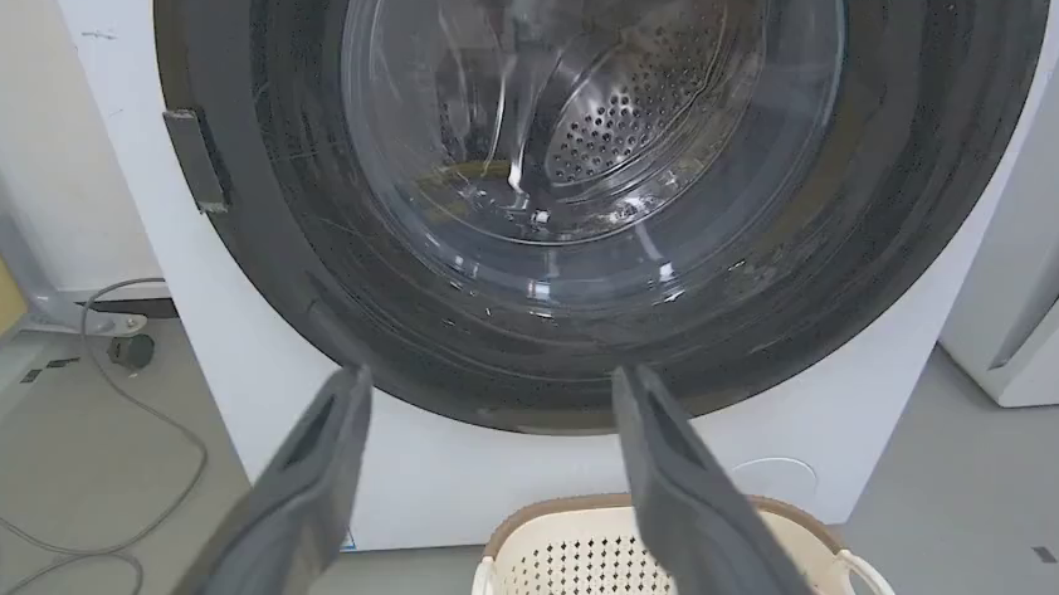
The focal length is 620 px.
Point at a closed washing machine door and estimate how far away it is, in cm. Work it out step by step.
Pixel: (271, 224)
Edge pixels: (185, 172), (991, 172)
Size in the image = 991 - 185 = 806 px
Actual size ≈ 48.4 cm
Depth = focal length * actual size / size in the image = 620 * 48.4 / 806 = 37.2 cm
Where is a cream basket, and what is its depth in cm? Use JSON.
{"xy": [560, 506], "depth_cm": 53.8}
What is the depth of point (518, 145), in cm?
44.7
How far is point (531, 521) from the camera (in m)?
0.532
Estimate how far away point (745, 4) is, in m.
0.385
